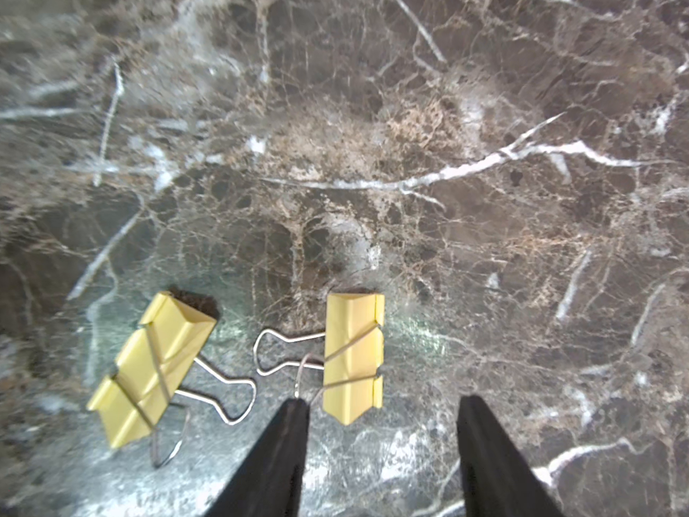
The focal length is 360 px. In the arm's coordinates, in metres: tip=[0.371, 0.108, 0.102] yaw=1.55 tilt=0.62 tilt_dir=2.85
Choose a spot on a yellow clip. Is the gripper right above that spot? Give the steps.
Yellow clip: pixel (355, 313)
Going straight down, the gripper lands at: (352, 360)
Error right in the picture ≈ 0.002 m
Error up in the picture ≈ 0.019 m
Picture right, in the arm's axes = (cos(yaw), sin(yaw)) = (cos(1.55), sin(1.55)) = (0.021, 1.000)
Picture up, in the arm's axes = (-sin(yaw), cos(yaw)) = (-1.000, 0.021)
Move = error right · picture right + error up · picture up = 0.002 · (0.021, 1.000) + 0.019 · (-1.000, 0.021) = (-0.019, 0.002) m
Goal = tip + move = (0.371, 0.108) + (-0.019, 0.002) = (0.352, 0.110) m
Distance to move = √((-0.019)² + 0.002²) = 0.019 m
Lined up (within 0.02 m)? 0.019 < 0.02, so yes
